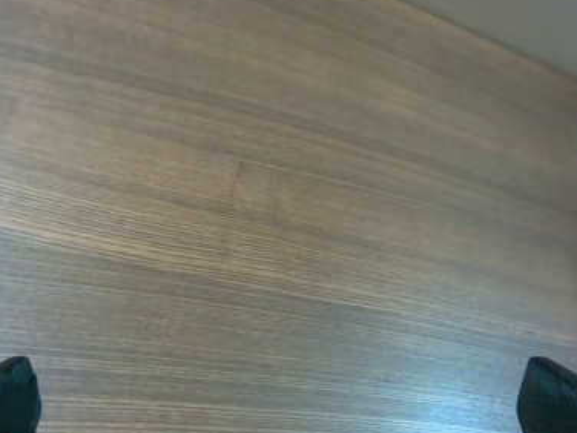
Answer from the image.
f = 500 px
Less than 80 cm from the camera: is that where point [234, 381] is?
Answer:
Yes
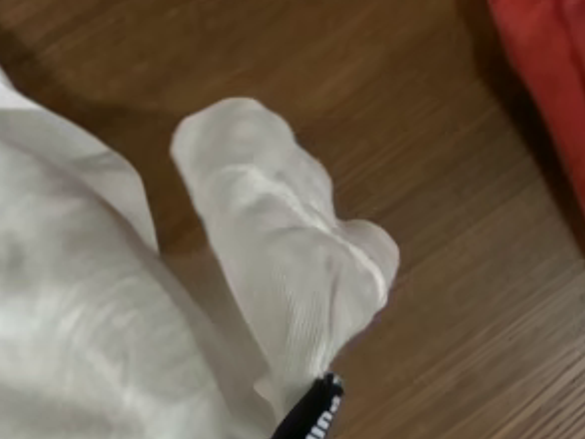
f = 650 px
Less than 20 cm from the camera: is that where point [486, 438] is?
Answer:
No
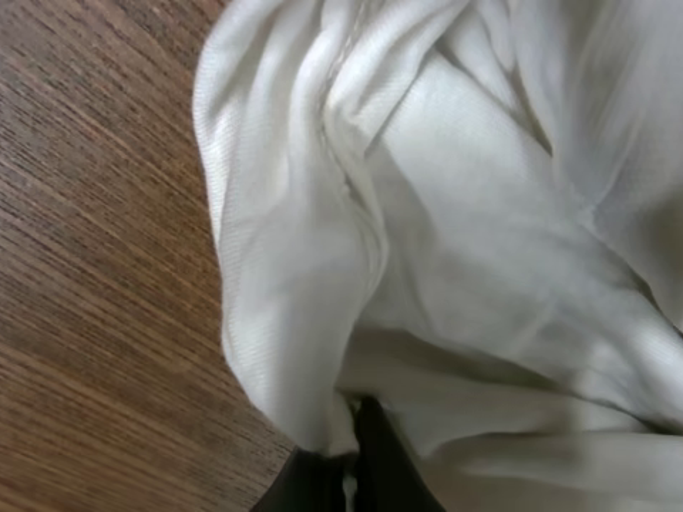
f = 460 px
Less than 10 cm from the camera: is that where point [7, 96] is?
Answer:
Yes
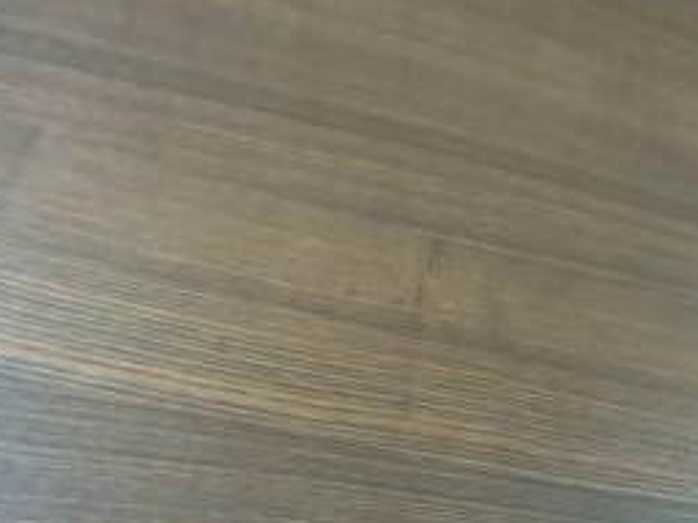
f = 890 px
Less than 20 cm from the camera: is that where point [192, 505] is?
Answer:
No
